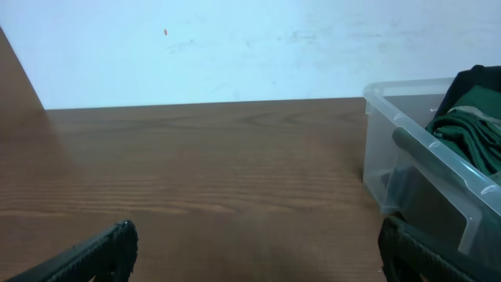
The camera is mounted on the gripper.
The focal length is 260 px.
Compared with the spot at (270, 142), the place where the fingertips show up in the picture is lower.
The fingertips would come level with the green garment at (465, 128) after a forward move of 10.8 cm.
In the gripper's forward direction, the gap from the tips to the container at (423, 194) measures 12.6 cm.
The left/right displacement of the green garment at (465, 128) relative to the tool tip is 16.4 cm right.
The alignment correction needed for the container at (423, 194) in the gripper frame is 16.6 cm right and 8.1 cm down.
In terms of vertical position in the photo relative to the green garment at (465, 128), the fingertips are further down.
